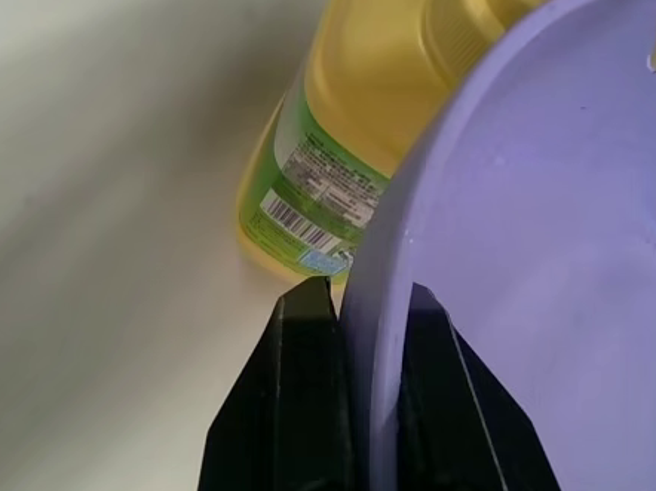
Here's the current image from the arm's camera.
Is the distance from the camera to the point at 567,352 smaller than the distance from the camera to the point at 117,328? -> Yes
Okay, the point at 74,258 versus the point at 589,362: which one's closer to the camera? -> The point at 589,362 is in front.
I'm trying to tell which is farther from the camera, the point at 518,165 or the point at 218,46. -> the point at 218,46
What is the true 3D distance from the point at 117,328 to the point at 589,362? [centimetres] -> Somewhere around 16.7 centimeters.
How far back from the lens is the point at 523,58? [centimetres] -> 9.2 centimeters.
